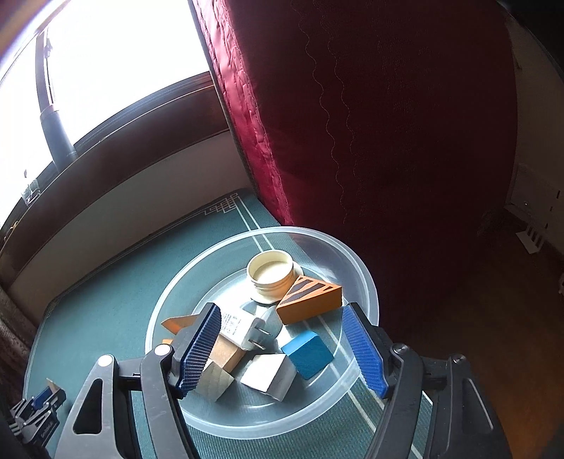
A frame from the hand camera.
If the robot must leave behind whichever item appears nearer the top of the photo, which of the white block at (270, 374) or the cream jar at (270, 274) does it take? the white block
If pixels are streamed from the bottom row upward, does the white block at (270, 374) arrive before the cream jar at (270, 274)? yes
